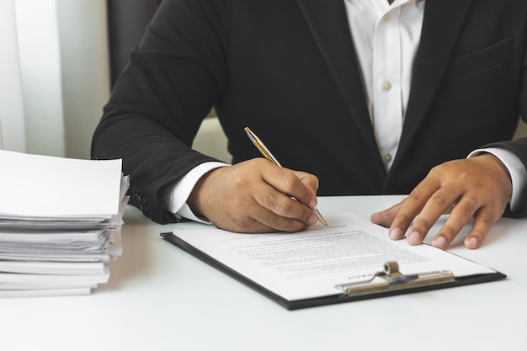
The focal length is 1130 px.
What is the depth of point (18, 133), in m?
1.61
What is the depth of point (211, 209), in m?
1.28
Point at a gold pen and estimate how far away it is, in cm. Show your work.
Pixel: (275, 162)
Edges: (245, 127), (327, 226)
Span in the image = √((327 - 245)² + (226 - 127)²) = 129 px
Physical span ≈ 14.7 cm
Depth = focal length · physical span / span in the image = 1130 · 14.7 / 129 = 128.8 cm
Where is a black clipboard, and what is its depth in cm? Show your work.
Pixel: (354, 288)
Edges: (162, 237), (503, 278)
Span in the image = √((503 - 162)² + (278 - 237)²) = 343 px
Physical span ≈ 32.0 cm
Depth = focal length · physical span / span in the image = 1130 · 32.0 / 343 = 105.4 cm
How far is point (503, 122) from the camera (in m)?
1.75
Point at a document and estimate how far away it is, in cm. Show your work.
Pixel: (318, 257)
Edges: (164, 236), (500, 274)
Span in the image = √((500 - 164)² + (274 - 236)²) = 338 px
Physical span ≈ 34.1 cm
Depth = focal length · physical span / span in the image = 1130 · 34.1 / 338 = 114.0 cm
